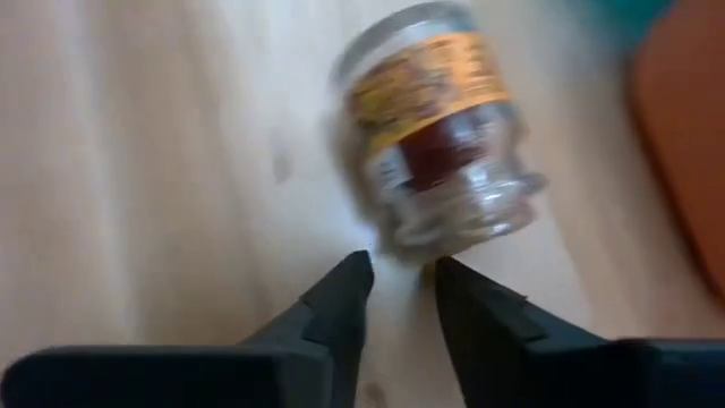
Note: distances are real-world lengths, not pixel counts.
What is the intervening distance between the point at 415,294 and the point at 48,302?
10.6cm

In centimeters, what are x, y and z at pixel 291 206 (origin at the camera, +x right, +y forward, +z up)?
(-2.3, 11.5, 0.0)

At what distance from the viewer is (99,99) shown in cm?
11.4

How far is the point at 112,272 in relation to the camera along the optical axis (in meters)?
0.11

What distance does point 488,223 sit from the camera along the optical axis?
90 millimetres

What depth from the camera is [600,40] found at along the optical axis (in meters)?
0.14

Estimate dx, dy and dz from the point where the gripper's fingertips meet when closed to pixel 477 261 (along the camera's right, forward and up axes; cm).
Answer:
(2.6, 1.0, 0.1)

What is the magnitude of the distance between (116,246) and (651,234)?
17.6cm

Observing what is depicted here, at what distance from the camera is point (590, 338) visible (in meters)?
0.06

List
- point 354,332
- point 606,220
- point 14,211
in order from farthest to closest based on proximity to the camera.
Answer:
point 606,220
point 14,211
point 354,332

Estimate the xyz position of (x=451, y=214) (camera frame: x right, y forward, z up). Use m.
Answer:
(0.021, 0.092, -0.002)

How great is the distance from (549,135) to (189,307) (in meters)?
0.13

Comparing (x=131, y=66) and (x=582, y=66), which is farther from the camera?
(x=582, y=66)

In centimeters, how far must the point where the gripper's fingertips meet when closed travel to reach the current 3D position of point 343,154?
4.1

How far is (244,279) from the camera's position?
0.360 feet

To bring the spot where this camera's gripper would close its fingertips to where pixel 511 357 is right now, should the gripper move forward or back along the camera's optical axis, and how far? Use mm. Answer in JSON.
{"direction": "back", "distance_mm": 48}

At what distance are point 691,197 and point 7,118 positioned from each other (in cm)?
22.4

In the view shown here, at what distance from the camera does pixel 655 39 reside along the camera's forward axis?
13.1cm

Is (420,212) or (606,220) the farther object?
(606,220)

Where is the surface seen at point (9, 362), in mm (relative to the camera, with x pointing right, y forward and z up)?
(-96, 99, -42)

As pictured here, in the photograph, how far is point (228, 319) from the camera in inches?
4.22

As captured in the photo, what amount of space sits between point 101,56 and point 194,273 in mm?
77

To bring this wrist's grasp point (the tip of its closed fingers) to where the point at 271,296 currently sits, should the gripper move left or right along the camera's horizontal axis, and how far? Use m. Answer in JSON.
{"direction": "left", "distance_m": 0.039}

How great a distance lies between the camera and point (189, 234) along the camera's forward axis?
0.361 feet

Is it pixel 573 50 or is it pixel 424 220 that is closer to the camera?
pixel 424 220

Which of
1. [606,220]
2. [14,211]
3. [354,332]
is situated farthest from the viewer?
[606,220]

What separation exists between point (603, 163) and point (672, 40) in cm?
4.6
